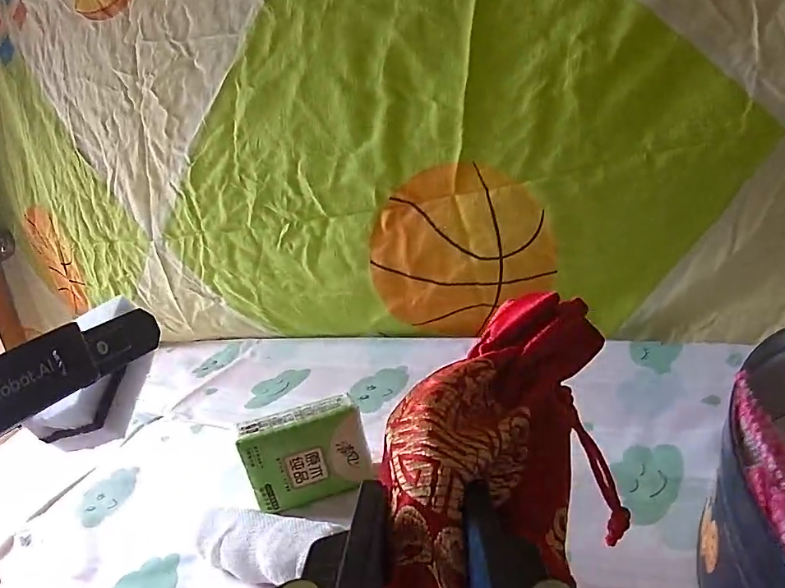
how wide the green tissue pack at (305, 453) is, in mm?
66 mm wide.
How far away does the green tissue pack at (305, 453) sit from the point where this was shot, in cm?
I'd say 25.8 cm.
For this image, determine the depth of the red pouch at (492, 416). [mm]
It's 127 mm away.
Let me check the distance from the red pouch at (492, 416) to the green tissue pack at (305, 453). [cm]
15.6 cm or so.
